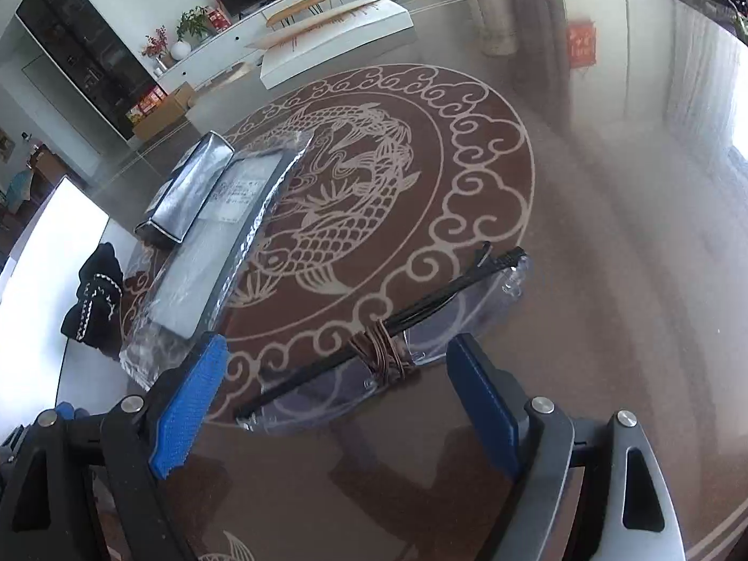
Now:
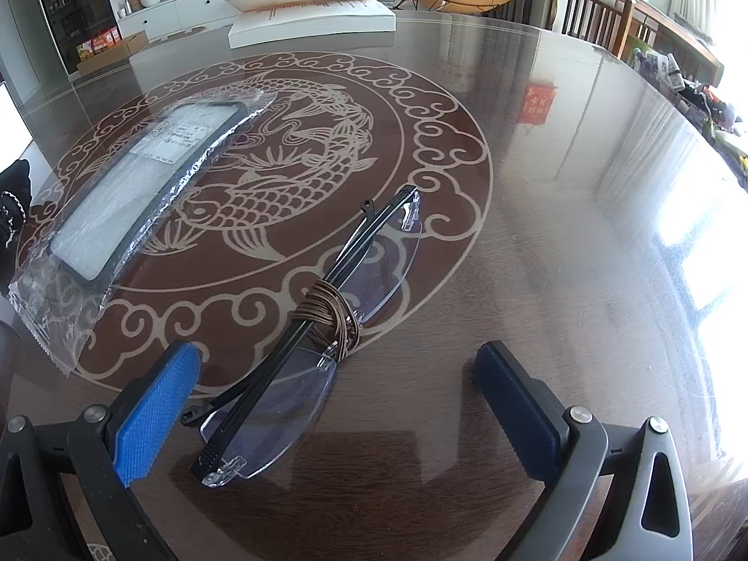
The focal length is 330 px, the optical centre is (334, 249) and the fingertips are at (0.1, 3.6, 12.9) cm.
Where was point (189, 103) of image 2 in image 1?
[240, 159]
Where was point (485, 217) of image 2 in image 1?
[531, 206]
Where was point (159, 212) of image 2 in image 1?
[235, 268]
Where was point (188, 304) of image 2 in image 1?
[276, 345]
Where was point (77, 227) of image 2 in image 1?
[169, 294]
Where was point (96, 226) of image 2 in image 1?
[185, 290]
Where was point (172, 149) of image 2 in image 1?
[234, 208]
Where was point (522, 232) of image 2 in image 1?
[575, 209]
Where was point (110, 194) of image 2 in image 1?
[190, 259]
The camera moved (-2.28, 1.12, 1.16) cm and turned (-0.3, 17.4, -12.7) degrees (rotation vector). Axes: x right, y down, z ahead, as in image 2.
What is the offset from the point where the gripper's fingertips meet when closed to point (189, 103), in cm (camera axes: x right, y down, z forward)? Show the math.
Match in image 1: (240, 159)
Lens distortion: too large to triangulate
Depth by eye ≈ 23.3 cm
Right of the camera ≈ -11.9 cm
Down from the camera ≈ -12.0 cm
Offset = (right, down, depth) - fingertips = (-11.9, -12.0, 23.3) - (0.1, 3.6, 12.9) = (-12.0, -15.6, 10.4) cm
Between the fingers? no
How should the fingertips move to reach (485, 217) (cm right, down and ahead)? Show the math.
Match in image 1: (531, 206)
Lens distortion: too large to triangulate
Depth by eye ≈ 15.6 cm
Right of the camera ≈ 7.8 cm
Down from the camera ≈ -1.6 cm
Offset = (right, down, depth) - fingertips = (7.8, -1.6, 15.6) - (0.1, 3.6, 12.9) = (7.7, -5.2, 2.7) cm
Between the fingers? no
